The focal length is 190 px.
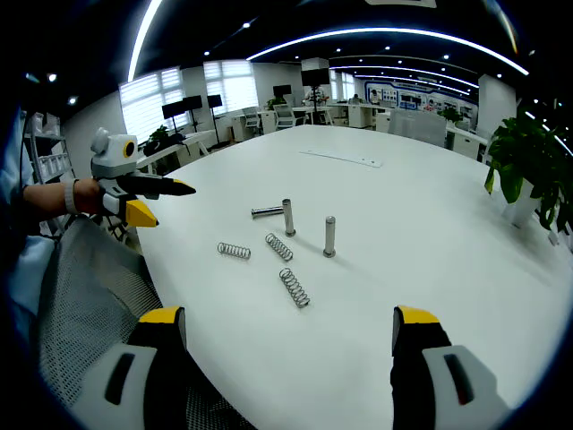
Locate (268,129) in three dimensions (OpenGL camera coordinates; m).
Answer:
(-0.464, 1.939, -3.630)

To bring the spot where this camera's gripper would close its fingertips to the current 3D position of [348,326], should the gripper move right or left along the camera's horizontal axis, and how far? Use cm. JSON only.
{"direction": "right", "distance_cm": 5.6}

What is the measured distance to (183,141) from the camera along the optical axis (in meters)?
1.810

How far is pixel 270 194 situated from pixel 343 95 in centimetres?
746.2

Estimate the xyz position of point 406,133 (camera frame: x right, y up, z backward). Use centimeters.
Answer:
(82.7, 62.1, -104.8)

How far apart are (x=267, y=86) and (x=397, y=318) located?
6.109m

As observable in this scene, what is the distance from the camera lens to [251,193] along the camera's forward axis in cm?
42.9

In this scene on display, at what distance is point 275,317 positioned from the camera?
186 mm

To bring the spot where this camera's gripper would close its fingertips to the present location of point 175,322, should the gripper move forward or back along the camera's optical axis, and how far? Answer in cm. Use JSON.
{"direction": "back", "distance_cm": 4.8}

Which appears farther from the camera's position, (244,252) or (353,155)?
(353,155)

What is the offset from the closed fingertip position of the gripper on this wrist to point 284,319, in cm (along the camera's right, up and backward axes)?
(-1.0, -4.3, -5.8)

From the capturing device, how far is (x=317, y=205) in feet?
1.169

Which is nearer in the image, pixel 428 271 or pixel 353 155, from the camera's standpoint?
pixel 428 271

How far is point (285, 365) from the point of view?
14.2 cm

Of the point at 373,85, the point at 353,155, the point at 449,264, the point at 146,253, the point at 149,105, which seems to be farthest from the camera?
the point at 373,85

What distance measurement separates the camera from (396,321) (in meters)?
0.086

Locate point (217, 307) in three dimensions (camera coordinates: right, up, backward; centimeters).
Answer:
(-8.8, -10.4, -19.9)

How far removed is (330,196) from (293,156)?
1.007 feet

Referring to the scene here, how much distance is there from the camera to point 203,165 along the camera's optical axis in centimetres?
69.7

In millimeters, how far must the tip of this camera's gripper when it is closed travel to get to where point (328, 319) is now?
76

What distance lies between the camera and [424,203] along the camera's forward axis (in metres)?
0.324

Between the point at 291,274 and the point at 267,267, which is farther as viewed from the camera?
the point at 267,267

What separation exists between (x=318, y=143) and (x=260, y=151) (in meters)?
0.243

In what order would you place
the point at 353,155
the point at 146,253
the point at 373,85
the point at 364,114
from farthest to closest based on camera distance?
the point at 373,85
the point at 364,114
the point at 353,155
the point at 146,253

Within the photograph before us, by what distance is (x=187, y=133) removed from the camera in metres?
3.680

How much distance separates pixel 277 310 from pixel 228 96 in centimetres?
535.5

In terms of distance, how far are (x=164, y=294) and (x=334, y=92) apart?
7.468 meters
